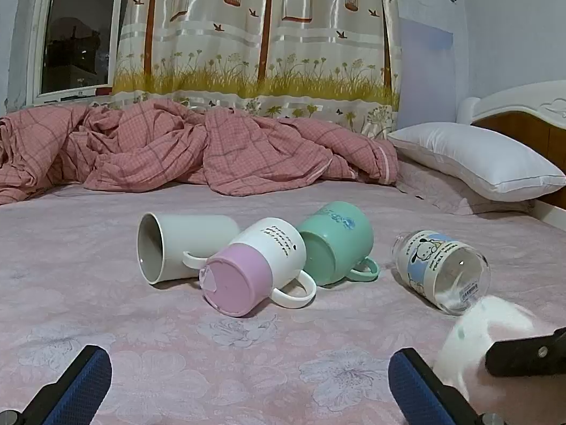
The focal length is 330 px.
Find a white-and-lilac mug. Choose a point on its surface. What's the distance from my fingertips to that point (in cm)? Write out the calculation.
Where the fingertips would meet: at (249, 339), depth: about 13.1 cm
White-and-lilac mug: at (265, 256), depth: about 32.4 cm
Ahead = object depth - fingertip depth = 32.4 - 13.1 = 19.3 cm
Right of the fingertips: about 1.6 cm
Down from the fingertips: about -3.1 cm
Distance = sqrt(ahead^2 + right^2 + down^2) = sqrt(19.3^2 + 1.6^2 + (-3.1)^2) = 19.6 cm
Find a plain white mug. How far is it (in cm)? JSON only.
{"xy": [164, 237], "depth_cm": 34.0}
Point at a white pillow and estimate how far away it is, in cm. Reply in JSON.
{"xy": [503, 170], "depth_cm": 68.5}
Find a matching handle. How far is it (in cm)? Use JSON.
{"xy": [286, 300], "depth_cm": 33.4}
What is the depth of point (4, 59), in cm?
107.3
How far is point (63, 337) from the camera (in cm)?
25.1
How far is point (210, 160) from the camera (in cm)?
101.1
